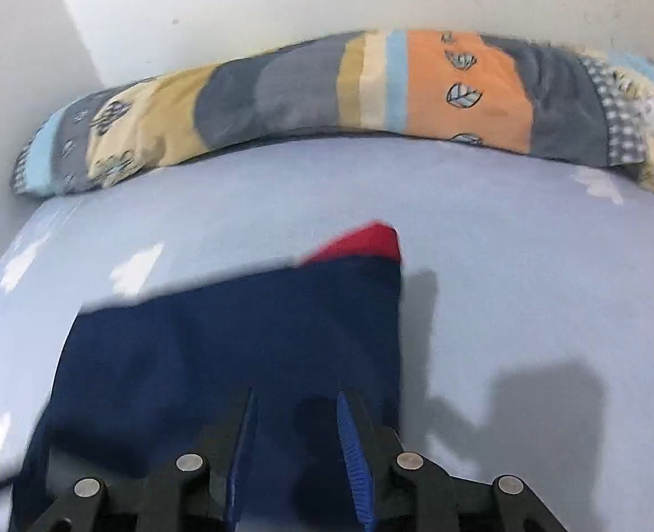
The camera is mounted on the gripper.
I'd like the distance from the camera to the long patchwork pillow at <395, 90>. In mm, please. approx. 393 millimetres
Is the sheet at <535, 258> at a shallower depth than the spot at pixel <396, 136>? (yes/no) yes
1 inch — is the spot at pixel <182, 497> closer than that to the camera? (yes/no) no
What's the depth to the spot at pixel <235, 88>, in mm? approx. 439 millimetres
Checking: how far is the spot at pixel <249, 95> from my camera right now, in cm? approx. 43.3 centimetres
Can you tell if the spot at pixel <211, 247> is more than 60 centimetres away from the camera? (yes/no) no
